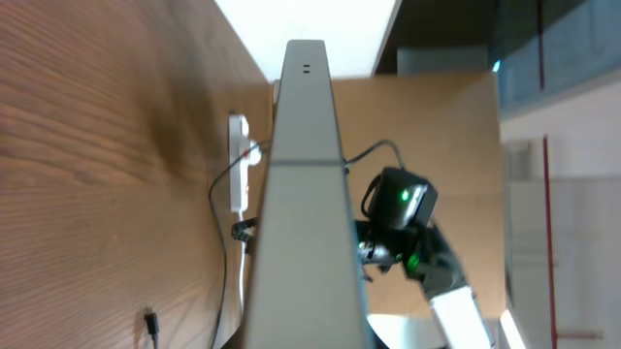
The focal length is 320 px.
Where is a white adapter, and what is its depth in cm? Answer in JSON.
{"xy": [240, 144], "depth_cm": 70.8}
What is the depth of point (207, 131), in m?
0.58
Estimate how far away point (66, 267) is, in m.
0.26
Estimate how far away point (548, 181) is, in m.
3.00
